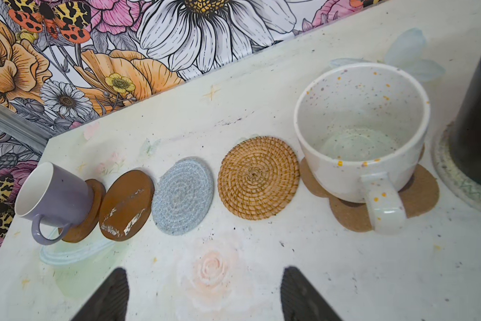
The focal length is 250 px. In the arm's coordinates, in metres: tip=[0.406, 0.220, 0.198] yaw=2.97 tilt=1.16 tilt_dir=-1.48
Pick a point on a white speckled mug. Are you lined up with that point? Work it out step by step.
White speckled mug: at (363, 109)
Where the gripper would land if lowered vertically: (303, 308)
Error right in the image ≈ 0.102 m
Error up in the image ≈ 0.150 m
Image right, in the arm's axes = (cos(yaw), sin(yaw)) = (cos(2.97), sin(2.97)) = (-0.985, 0.171)
Image up, in the arm's axes = (-sin(yaw), cos(yaw)) = (-0.171, -0.985)
Move = error right × image right + error up × image up = 0.102 × (-0.985, 0.171) + 0.150 × (-0.171, -0.985) = (-0.126, -0.130) m
Goal = tip + move = (0.406, 0.220) + (-0.126, -0.130) = (0.280, 0.090) m
Distance to move = √((-0.126)² + (-0.130)²) = 0.181 m
Lined up (within 0.02 m)? 0.181 ≥ 0.02, so no
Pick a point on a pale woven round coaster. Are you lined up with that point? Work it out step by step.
Pale woven round coaster: at (183, 196)
Where the gripper would land if lowered vertically: (303, 308)
Error right in the image ≈ -0.135 m
Error up in the image ≈ 0.130 m
Image right, in the arm's axes = (cos(yaw), sin(yaw)) = (cos(2.97), sin(2.97)) = (-0.985, 0.171)
Image up, in the arm's axes = (-sin(yaw), cos(yaw)) = (-0.171, -0.985)
Move = error right × image right + error up × image up = -0.135 × (-0.985, 0.171) + 0.130 × (-0.171, -0.985) = (0.111, -0.151) m
Goal = tip + move = (0.406, 0.220) + (0.111, -0.151) = (0.517, 0.069) m
Distance to move = √(0.111² + (-0.151)²) = 0.187 m
Lined up (within 0.02 m)? 0.187 ≥ 0.02, so no
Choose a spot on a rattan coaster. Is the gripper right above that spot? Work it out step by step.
Rattan coaster: at (259, 175)
Where the gripper would land if lowered vertically: (303, 308)
Error right in the image ≈ -0.023 m
Error up in the image ≈ 0.133 m
Image right, in the arm's axes = (cos(yaw), sin(yaw)) = (cos(2.97), sin(2.97)) = (-0.985, 0.171)
Image up, in the arm's axes = (-sin(yaw), cos(yaw)) = (-0.171, -0.985)
Move = error right × image right + error up × image up = -0.023 × (-0.985, 0.171) + 0.133 × (-0.171, -0.985) = (0.000, -0.135) m
Goal = tip + move = (0.406, 0.220) + (0.000, -0.135) = (0.406, 0.085) m
Distance to move = √(0.000² + (-0.135)²) = 0.135 m
Lined up (within 0.02 m)? 0.135 ≥ 0.02, so no
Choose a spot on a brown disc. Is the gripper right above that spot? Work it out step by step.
Brown disc: at (124, 213)
Where the gripper would land if lowered vertically: (303, 308)
Error right in the image ≈ -0.242 m
Error up in the image ≈ 0.126 m
Image right, in the arm's axes = (cos(yaw), sin(yaw)) = (cos(2.97), sin(2.97)) = (-0.985, 0.171)
Image up, in the arm's axes = (-sin(yaw), cos(yaw)) = (-0.171, -0.985)
Move = error right × image right + error up × image up = -0.242 × (-0.985, 0.171) + 0.126 × (-0.171, -0.985) = (0.217, -0.165) m
Goal = tip + move = (0.406, 0.220) + (0.217, -0.165) = (0.623, 0.055) m
Distance to move = √(0.217² + (-0.165)²) = 0.273 m
Lined up (within 0.02 m)? 0.273 ≥ 0.02, so no
